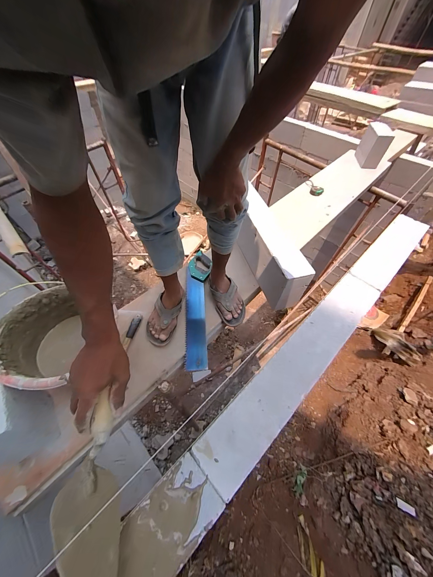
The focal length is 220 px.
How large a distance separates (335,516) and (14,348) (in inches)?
74.74

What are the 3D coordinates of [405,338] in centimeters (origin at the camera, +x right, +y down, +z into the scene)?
(178.0, 47.0, 204.0)

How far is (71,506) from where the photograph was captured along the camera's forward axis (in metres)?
0.280

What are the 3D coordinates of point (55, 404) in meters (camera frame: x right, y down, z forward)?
(-0.443, 0.319, 0.594)

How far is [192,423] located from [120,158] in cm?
204.2

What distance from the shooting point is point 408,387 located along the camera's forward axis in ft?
5.303

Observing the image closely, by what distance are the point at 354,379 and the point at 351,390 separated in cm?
10.9

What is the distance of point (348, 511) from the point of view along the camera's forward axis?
1.289 metres

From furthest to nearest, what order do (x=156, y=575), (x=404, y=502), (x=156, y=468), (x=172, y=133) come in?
(x=156, y=468) → (x=404, y=502) → (x=172, y=133) → (x=156, y=575)

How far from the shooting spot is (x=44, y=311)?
608 millimetres

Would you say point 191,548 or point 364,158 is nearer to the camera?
point 191,548

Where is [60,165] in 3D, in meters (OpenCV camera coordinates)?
(-0.169, -0.133, 0.234)

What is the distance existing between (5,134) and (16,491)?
69.2cm

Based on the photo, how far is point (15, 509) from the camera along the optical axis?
1.552 ft

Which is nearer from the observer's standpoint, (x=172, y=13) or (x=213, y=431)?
(x=172, y=13)

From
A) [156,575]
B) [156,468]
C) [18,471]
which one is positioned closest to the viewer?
[156,575]

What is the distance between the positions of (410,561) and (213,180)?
1897 millimetres

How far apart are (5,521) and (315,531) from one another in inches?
63.64

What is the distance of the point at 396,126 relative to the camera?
1.900 meters

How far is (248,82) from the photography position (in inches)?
15.95

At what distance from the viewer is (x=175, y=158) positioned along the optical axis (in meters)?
0.498

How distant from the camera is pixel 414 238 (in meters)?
0.691
